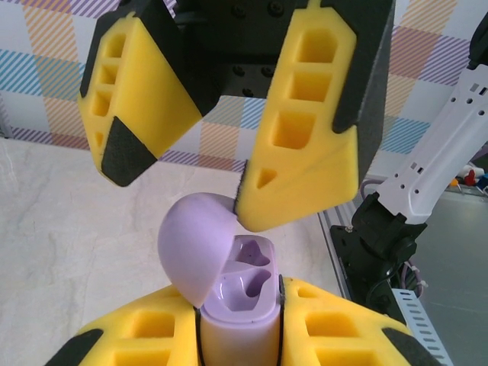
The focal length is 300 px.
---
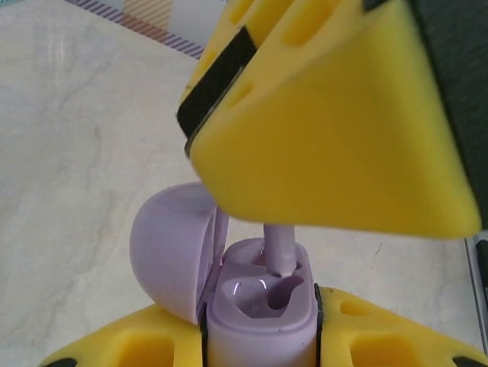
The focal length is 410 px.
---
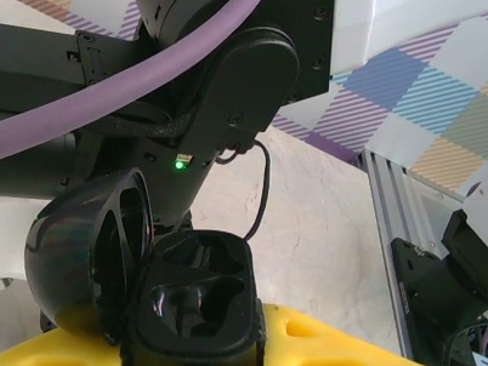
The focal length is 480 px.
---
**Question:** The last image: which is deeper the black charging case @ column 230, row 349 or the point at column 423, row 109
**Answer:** The farther one is the point at column 423, row 109.

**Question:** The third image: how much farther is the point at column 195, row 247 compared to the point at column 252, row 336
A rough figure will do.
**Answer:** by 3 cm

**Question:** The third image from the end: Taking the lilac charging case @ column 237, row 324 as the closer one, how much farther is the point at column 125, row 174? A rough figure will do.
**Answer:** Roughly 6 cm farther from the camera.

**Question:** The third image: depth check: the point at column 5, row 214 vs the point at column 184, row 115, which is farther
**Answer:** The point at column 5, row 214 is farther.

